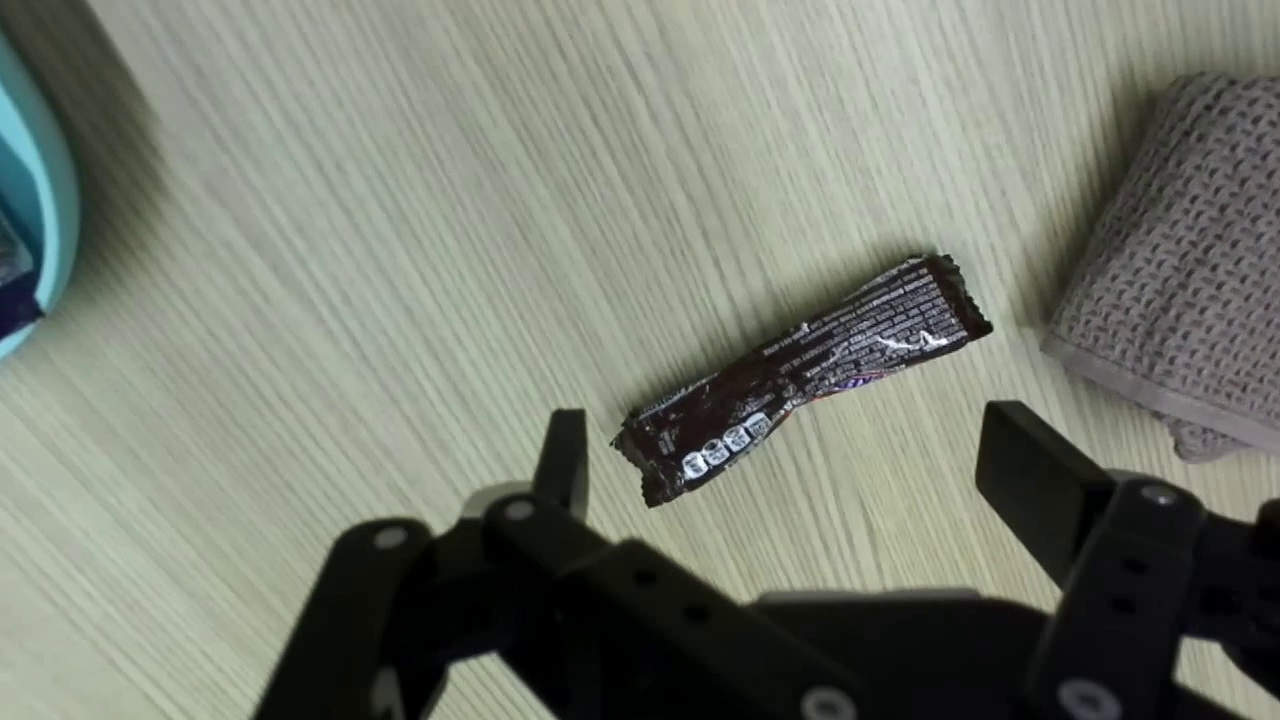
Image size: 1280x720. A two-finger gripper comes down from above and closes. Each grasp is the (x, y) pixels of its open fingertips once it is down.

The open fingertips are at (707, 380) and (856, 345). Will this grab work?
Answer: No

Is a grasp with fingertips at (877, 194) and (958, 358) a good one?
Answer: No

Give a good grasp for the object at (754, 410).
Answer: [[747, 302], [813, 420]]

